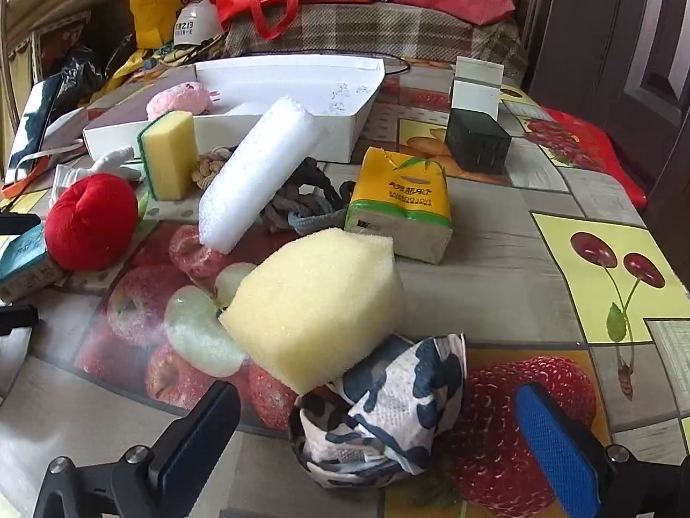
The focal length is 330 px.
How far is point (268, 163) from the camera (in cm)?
14.7
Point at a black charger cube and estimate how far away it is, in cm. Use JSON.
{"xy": [478, 142], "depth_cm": 23.9}
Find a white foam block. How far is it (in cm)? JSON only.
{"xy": [287, 132], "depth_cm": 14.2}
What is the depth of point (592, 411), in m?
0.119
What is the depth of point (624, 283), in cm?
17.4
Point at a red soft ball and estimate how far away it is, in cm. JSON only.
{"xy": [99, 232], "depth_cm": 13.5}
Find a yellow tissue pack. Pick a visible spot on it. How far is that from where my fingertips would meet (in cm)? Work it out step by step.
Where the fingertips would meet: pixel (380, 378), depth ~ 12.9 cm
Yellow tissue pack: pixel (400, 200), depth ~ 16.0 cm
Forward = object depth - fingertip depth = 16.0 - 12.9 = 3.1 cm
Right of the fingertips ~ 1.1 cm
Down from the fingertips ~ -7.9 cm
Straight-line distance = sqrt(forward**2 + right**2 + down**2) = sqrt(3.1**2 + 1.1**2 + (-7.9)**2) = 8.6 cm
